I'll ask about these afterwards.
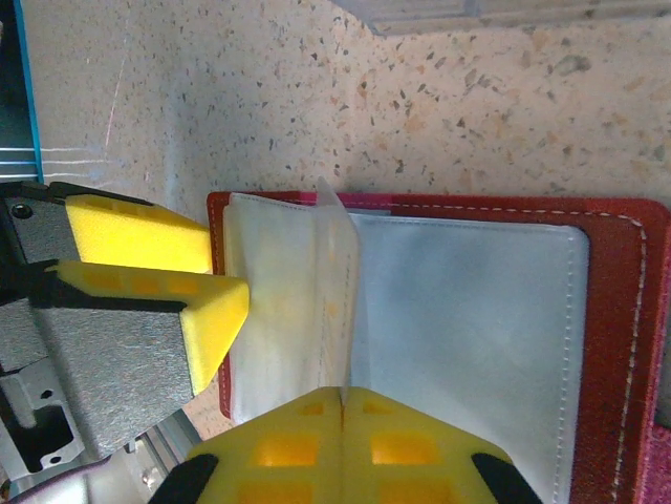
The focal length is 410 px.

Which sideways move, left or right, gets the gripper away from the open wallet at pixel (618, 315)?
left
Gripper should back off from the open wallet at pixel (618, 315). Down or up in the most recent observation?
down
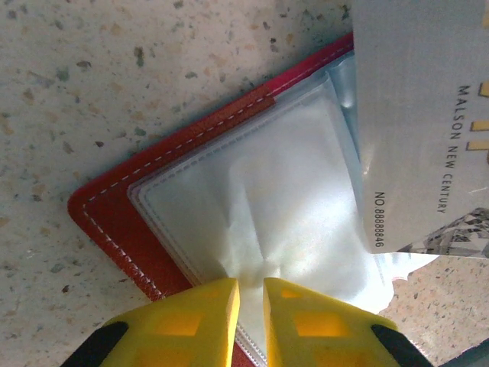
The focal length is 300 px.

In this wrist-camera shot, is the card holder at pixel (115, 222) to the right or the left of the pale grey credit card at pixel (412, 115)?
left
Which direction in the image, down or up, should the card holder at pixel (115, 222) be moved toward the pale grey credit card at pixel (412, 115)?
up
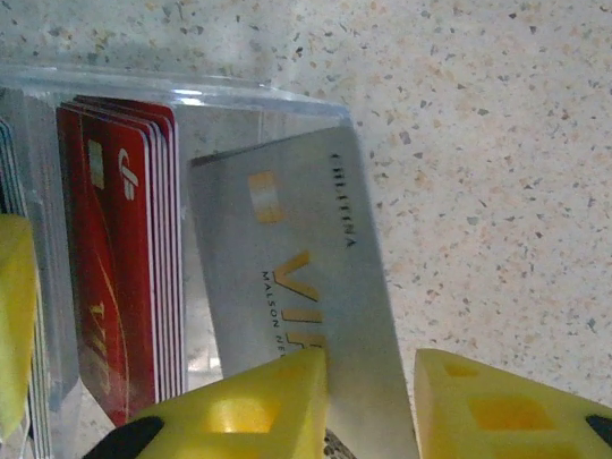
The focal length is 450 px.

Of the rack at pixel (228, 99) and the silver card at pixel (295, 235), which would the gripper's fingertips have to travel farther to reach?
rack
